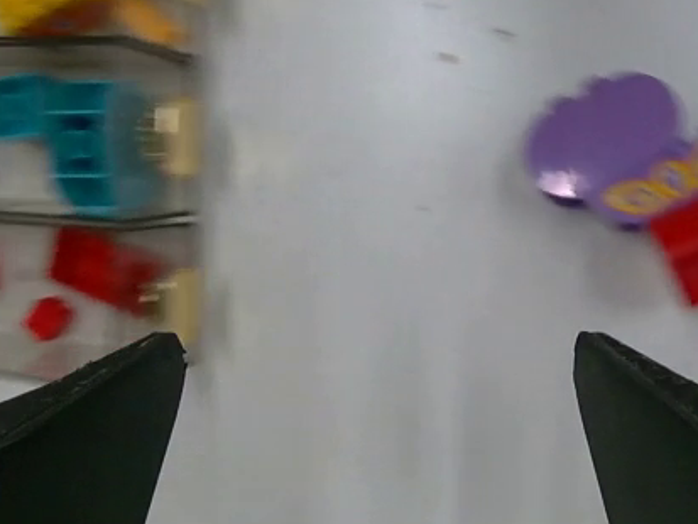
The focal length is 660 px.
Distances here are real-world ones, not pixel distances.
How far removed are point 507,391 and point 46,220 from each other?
0.801ft

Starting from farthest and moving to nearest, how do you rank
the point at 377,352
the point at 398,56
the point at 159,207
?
1. the point at 159,207
2. the point at 377,352
3. the point at 398,56

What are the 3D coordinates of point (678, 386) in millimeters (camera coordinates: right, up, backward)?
(54, -20, -103)

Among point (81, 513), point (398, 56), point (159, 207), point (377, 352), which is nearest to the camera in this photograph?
point (81, 513)

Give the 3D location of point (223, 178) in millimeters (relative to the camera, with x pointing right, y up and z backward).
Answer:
(-64, 43, -349)

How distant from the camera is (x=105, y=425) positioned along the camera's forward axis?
0.384 feet

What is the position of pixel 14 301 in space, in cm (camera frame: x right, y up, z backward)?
(-19.6, -2.4, -40.2)

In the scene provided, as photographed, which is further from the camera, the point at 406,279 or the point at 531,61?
the point at 406,279

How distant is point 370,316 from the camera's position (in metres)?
0.333

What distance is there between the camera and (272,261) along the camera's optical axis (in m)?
0.346

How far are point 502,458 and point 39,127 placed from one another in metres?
0.288

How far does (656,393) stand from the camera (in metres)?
0.100

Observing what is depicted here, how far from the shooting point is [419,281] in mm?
322

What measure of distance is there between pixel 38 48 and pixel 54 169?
79 millimetres

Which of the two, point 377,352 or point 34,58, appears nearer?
point 377,352

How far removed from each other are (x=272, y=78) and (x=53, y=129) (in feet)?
0.353

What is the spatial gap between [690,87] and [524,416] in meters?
0.167

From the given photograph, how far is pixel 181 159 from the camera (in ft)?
1.053

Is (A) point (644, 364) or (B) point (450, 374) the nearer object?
(A) point (644, 364)

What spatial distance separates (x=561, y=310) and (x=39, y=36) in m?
0.290

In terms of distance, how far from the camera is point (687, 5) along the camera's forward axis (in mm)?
271

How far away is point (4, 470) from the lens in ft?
0.290

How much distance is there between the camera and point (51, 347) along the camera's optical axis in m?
0.395
